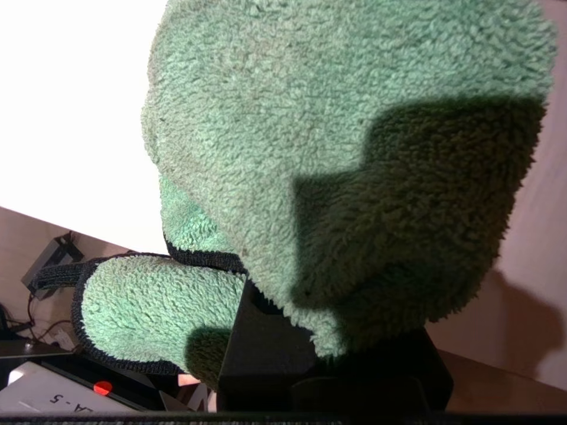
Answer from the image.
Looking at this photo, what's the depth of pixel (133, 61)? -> 13.9 in
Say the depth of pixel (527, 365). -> 12.3 in
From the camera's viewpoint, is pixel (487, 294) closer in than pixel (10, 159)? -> yep
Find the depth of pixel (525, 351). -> 12.3 in
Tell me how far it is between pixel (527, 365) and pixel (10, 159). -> 20.6 in
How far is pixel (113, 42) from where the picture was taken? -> 13.9 in
